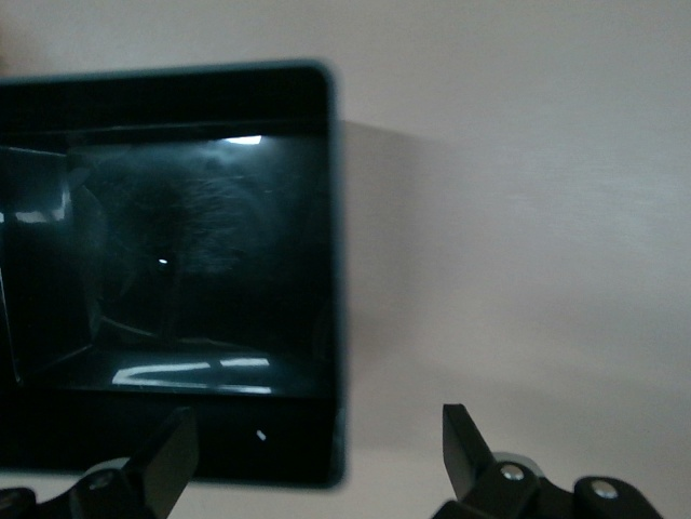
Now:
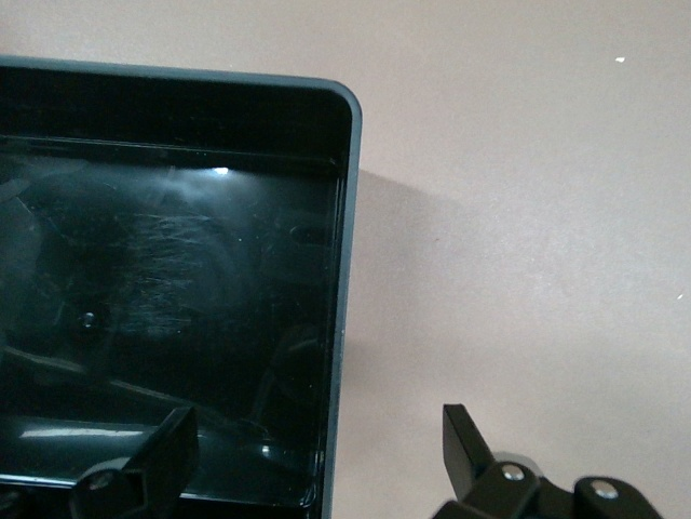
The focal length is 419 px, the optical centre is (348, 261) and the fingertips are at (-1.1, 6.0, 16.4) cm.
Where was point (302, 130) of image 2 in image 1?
[302, 97]
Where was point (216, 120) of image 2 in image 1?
[235, 99]
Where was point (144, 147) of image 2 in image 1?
[183, 126]
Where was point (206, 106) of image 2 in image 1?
[228, 89]
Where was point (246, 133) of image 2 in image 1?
[261, 105]
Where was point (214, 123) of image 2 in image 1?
[234, 101]
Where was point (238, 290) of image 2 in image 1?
[271, 231]
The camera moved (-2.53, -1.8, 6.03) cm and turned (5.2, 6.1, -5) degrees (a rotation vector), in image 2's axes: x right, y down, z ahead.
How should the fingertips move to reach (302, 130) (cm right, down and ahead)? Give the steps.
Match in image 1: (302, 97)
Lens distortion: small
With the camera's turn undone = (302, 97) rotated by (-5.2, -6.1, 5) degrees = (271, 132)
Disparity in x = 271 - 302 = -31 px
Pixels from centre = 271 - 348 = -77 px
Depth = (focal length * move right - pixels from centre * move ahead) / disparity = (419 * (-2.53) - (-77) * 6.03) / (-31) = (-1060.07 - (-464.31)) / (-31) = -595.76 / (-31) = 19.2 cm
Right of the camera = (x - centre x) * depth / focal length = (302 - 348) * 19.2 / 419 = -2.1 cm
Down from the camera = (y - centre y) * depth / focal length = (130 - 261) * 19.2 / 419 = -6.0 cm
Offset = (right, down, depth) - fingertips = (-2.1, -6.0, 19.2) - (-1.1, 6.0, 16.4) = (-1.0, -12.0, 2.8) cm
Is that point where the fingertips would close? no
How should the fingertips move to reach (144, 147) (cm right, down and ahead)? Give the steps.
Match in image 1: (183, 126)
Lens distortion: small
With the camera's turn undone = (183, 126) rotated by (-5.2, -6.1, 5) degrees = (146, 146)
Disparity in x = 146 - 144 = 2 px, too small to triangulate
Estimated depth: about 25.2 cm
Right of the camera = (x - centre x) * depth / focal length = (144 - 348) * 25.2 / 419 = -12.3 cm
Down from the camera = (y - centre y) * depth / focal length = (147 - 261) * 25.2 / 419 = -6.9 cm
Offset = (right, down, depth) - fingertips = (-12.3, -6.9, 25.2) - (-1.1, 6.0, 16.4) = (-11.2, -12.9, 8.8) cm
Is that point where the fingertips would close? no
